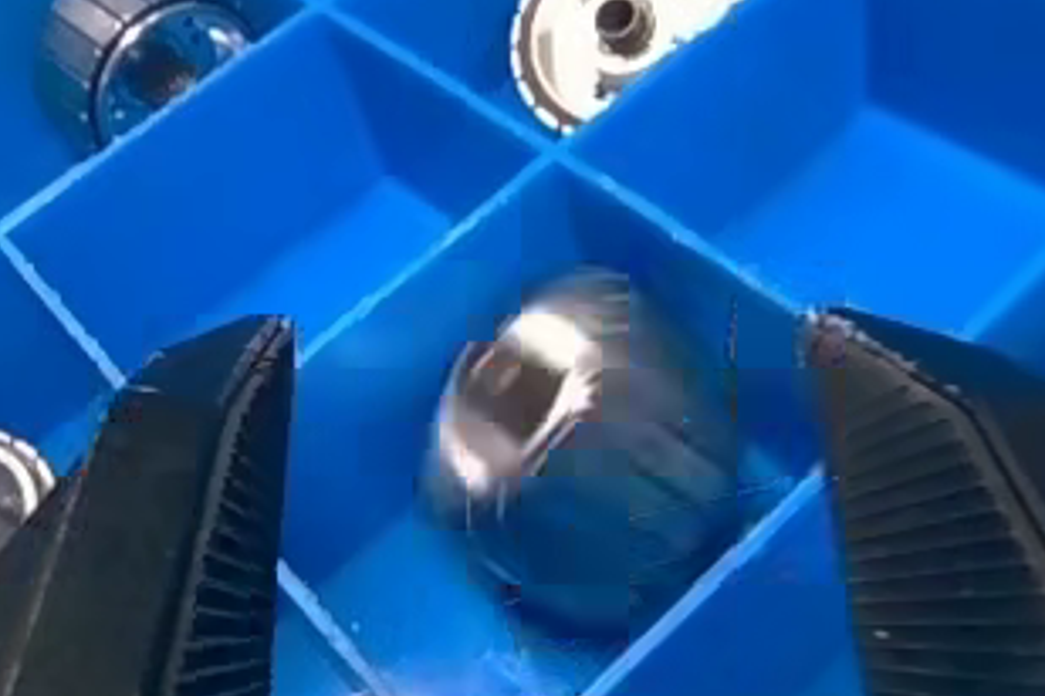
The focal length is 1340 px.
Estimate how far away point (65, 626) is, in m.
0.067
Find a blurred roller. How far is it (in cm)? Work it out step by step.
Location: (576, 440)
Edge pixels: (474, 557), (696, 359)
Span in pixels = √((696 − 474)² + (557 − 359)²) = 297 px
True span ≈ 3.3 cm
Depth = focal length × true span ÷ span in pixels = 1340 × 3.3 ÷ 297 = 14.9 cm
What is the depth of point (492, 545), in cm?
14.7
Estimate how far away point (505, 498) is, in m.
0.144
